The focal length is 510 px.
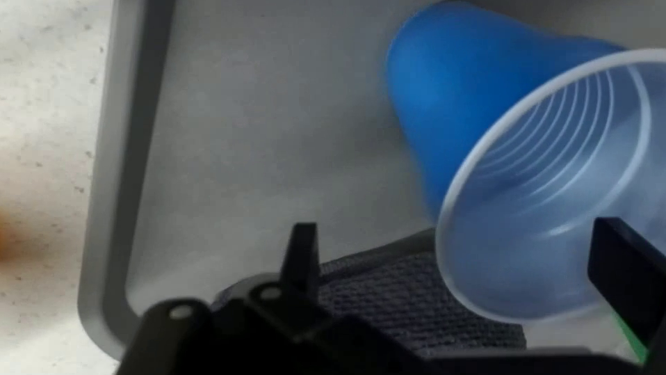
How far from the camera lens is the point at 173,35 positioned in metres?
0.21

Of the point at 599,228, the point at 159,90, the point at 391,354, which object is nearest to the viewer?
the point at 391,354

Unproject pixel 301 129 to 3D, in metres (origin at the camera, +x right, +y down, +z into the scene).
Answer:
(-0.015, -0.028, 0.247)

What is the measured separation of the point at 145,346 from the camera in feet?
0.32

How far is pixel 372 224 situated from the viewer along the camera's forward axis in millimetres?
287

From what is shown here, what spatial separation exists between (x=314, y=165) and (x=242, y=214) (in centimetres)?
4.6

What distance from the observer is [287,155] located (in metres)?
0.25

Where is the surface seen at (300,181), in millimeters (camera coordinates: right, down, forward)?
(-17, -3, 264)

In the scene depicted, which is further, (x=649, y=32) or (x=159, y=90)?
(x=649, y=32)

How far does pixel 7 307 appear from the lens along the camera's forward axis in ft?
0.92

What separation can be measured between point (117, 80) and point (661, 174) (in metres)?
0.20

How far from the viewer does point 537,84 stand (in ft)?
0.41

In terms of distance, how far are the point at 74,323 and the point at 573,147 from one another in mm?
275

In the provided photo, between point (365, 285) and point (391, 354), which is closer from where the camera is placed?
point (391, 354)

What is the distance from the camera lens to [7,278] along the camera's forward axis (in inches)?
10.64

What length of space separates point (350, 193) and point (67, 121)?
0.449 ft

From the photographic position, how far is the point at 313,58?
0.748ft
